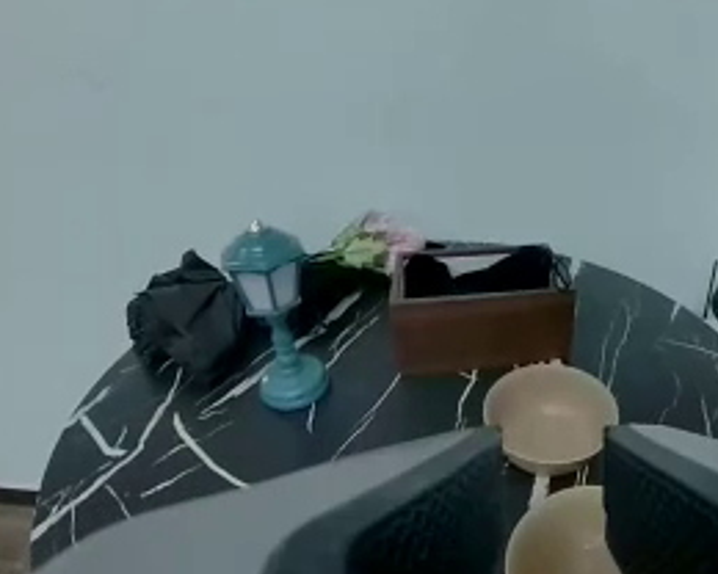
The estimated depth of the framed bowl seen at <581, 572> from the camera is 242 mm.
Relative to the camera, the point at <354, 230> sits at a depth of 643 mm.
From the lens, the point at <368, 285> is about 653 mm away.
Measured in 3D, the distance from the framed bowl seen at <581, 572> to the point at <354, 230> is 517 mm.
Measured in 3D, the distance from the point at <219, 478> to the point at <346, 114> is 548 mm.
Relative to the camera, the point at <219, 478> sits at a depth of 394 mm.
